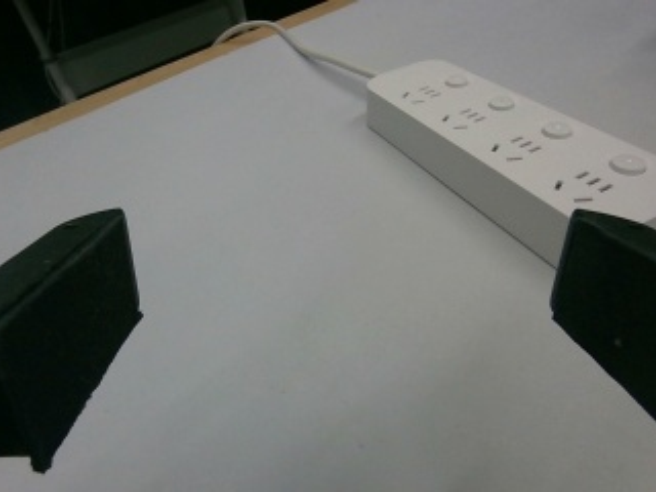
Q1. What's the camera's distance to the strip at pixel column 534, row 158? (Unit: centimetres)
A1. 23.6 centimetres, roughly.

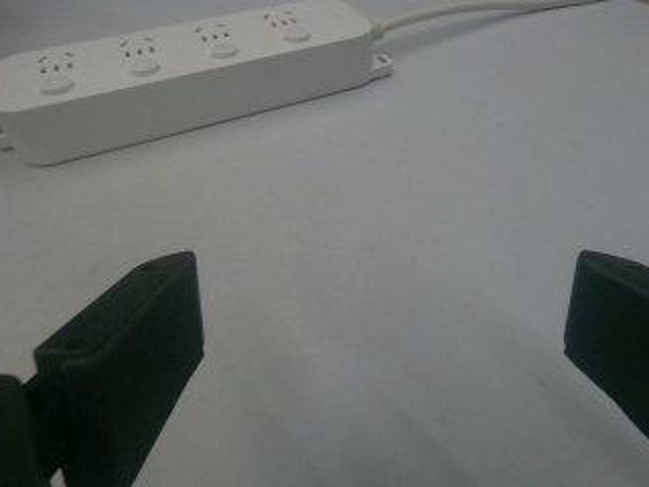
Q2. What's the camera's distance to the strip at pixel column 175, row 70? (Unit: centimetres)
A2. 22.8 centimetres, roughly.

